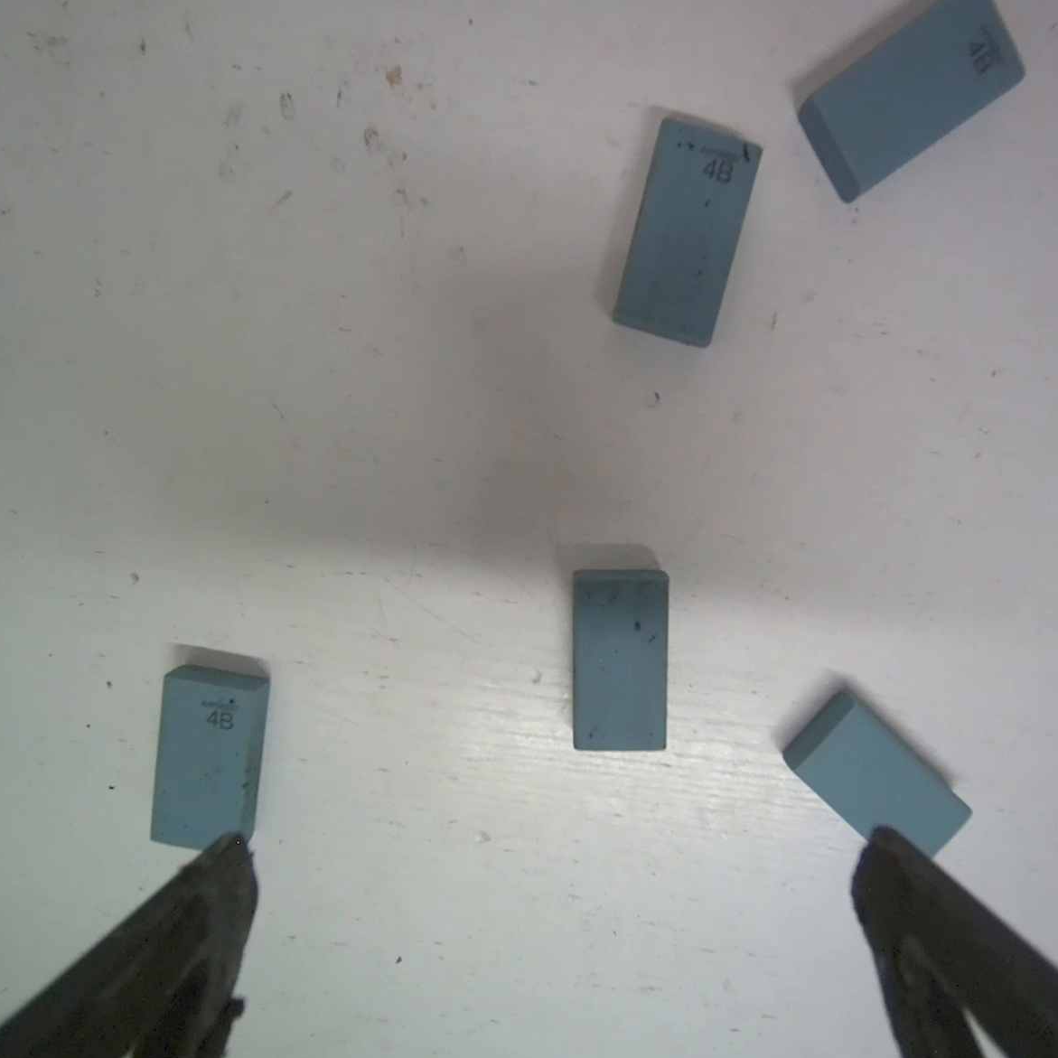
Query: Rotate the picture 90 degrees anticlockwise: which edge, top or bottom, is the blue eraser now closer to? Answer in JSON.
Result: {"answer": "top"}
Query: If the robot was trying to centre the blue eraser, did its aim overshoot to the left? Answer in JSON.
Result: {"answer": "yes"}
